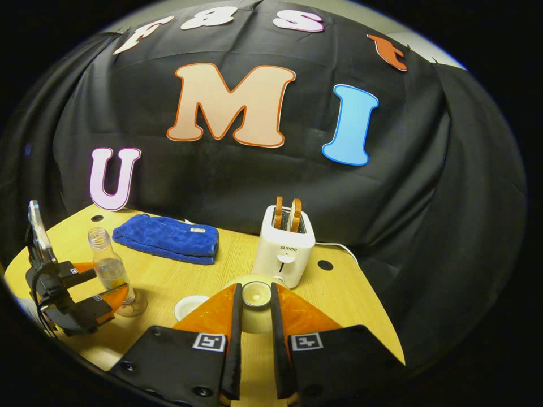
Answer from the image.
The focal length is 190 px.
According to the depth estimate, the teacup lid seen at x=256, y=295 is 129 mm from the camera.
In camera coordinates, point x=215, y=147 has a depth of 547 mm.
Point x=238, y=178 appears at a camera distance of 596 mm.
